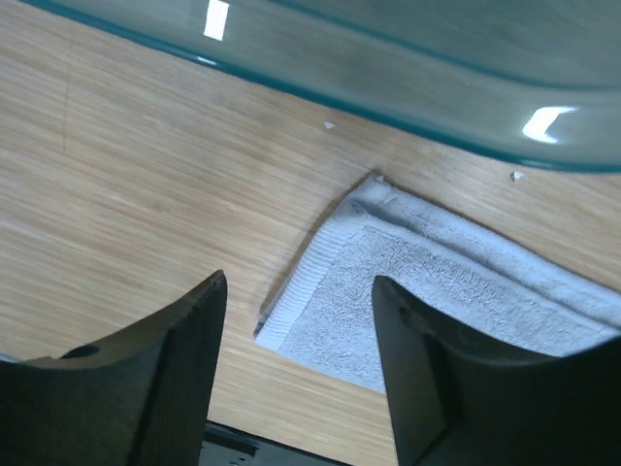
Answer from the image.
| the grey towel at (436, 291) L-R distance from jaws | right: 7.0 cm |
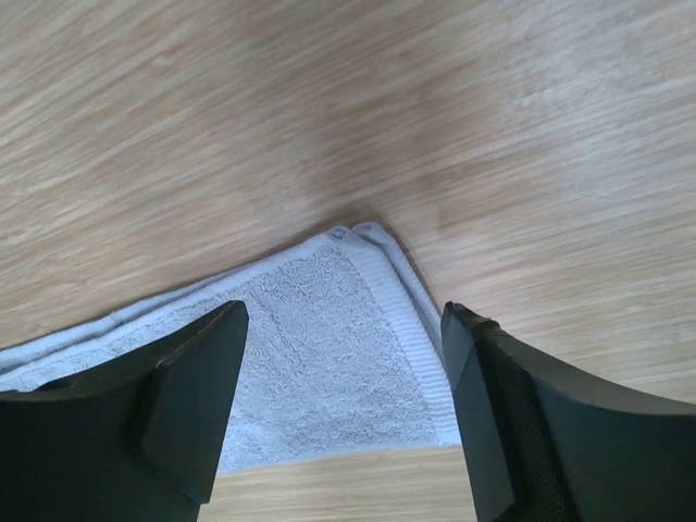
| the grey towel at (314, 349) L-R distance from jaws | left: 1.5 cm |
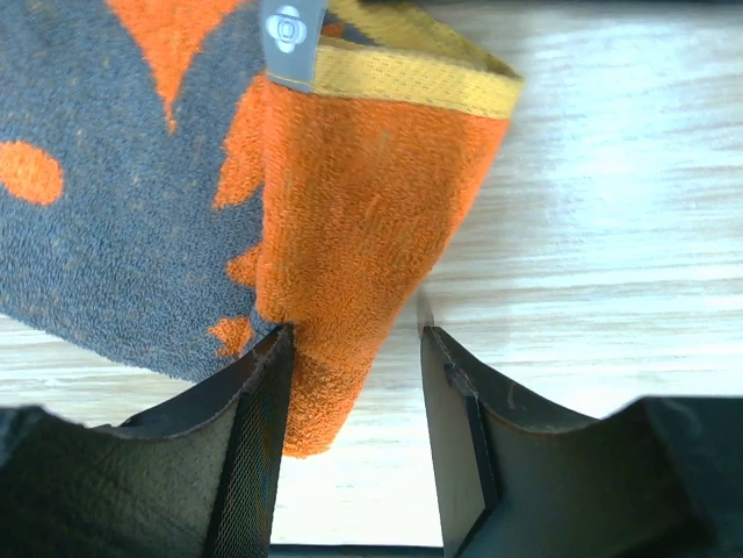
| the orange towel at (372, 210) L-R distance from jaws | right: 0.3 cm |
